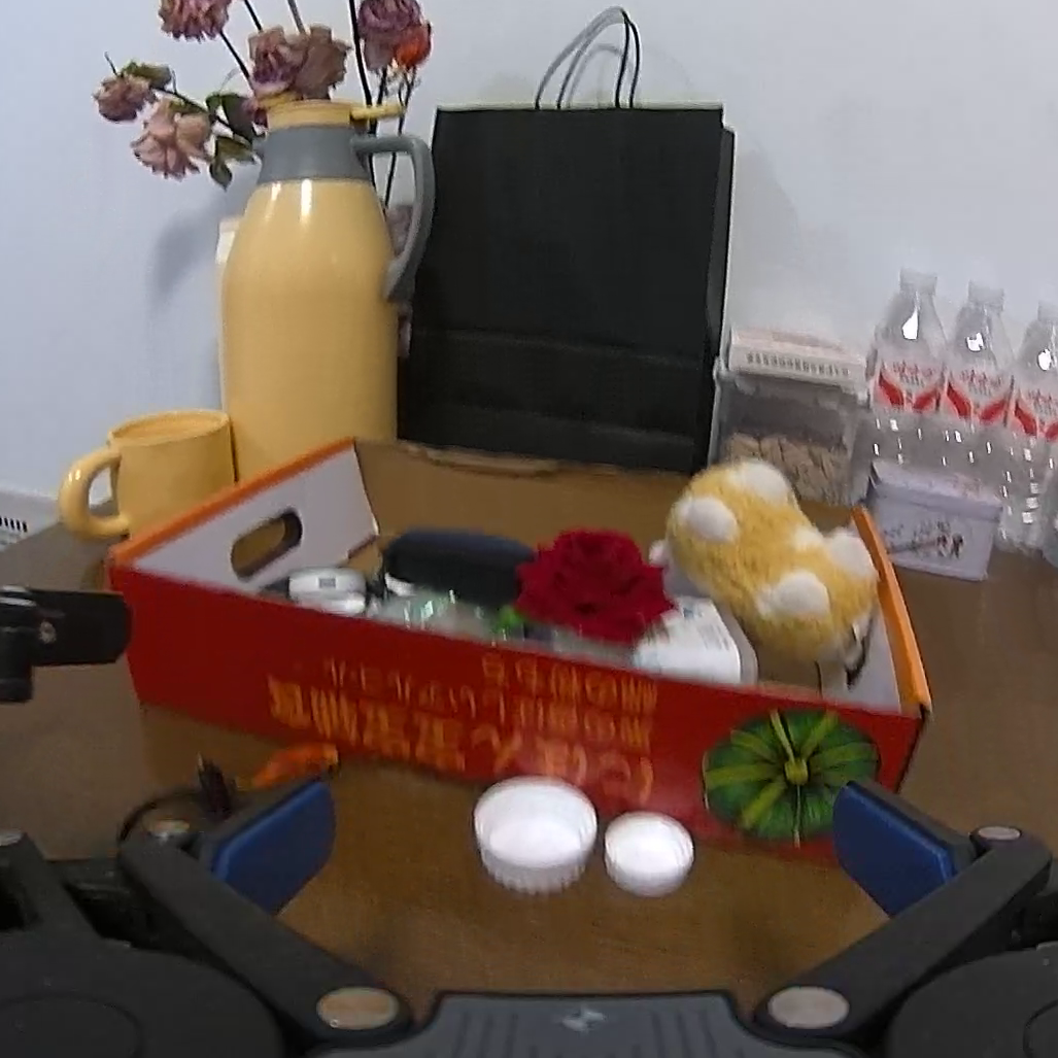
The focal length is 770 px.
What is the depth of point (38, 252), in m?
0.83
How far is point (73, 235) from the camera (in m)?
0.81
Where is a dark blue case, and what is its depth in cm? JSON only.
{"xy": [455, 560], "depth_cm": 31.0}
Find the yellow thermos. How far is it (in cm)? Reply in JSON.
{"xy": [306, 303], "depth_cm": 48.5}
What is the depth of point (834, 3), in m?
0.50
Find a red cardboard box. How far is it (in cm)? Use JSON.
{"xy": [522, 700], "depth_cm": 25.6}
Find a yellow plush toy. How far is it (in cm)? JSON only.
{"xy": [765, 550], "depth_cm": 32.0}
